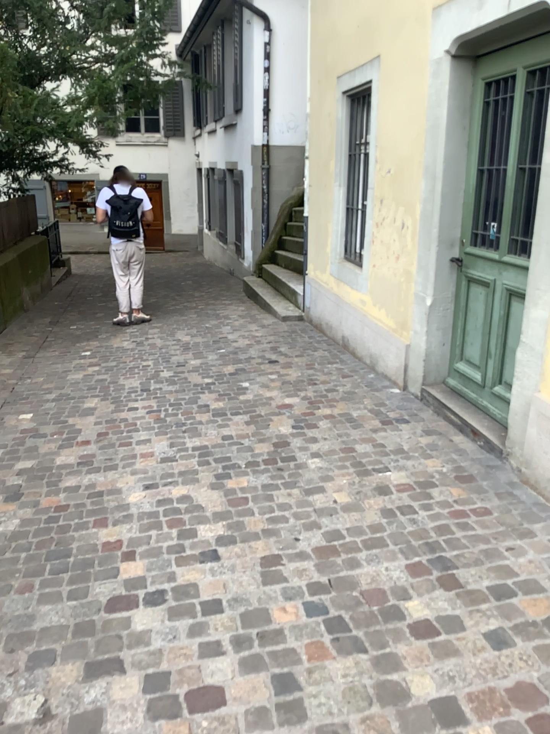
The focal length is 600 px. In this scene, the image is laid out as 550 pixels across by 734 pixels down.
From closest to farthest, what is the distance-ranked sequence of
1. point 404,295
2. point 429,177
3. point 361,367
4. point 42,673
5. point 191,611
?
point 42,673 < point 191,611 < point 429,177 < point 404,295 < point 361,367

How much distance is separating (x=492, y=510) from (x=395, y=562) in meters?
0.59

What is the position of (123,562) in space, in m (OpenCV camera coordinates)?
(-0.60, 0.81, 2.41)

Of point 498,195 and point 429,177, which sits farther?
point 429,177

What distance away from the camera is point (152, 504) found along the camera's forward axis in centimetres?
285

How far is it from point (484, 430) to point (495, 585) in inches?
53.9

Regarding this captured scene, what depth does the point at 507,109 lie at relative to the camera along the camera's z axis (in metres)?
3.16

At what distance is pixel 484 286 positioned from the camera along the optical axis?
355cm

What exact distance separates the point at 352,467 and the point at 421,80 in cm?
239

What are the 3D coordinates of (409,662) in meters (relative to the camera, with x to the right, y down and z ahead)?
(0.41, 0.92, 1.83)

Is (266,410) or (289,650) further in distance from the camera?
(266,410)

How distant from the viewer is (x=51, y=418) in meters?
4.04

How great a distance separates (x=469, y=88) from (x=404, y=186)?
2.49ft

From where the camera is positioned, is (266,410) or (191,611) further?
(266,410)

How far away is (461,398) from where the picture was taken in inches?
151

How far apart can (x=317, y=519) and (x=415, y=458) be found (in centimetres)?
80

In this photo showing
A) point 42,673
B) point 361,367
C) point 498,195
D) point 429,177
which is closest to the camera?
point 42,673

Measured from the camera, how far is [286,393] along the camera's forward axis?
4.28 meters

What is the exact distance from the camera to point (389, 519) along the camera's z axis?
2617mm

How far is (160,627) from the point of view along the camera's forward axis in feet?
6.64

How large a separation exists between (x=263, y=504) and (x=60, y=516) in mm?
940

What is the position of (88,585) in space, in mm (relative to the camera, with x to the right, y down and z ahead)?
(-696, 850, 2275)

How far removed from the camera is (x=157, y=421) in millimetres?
3867
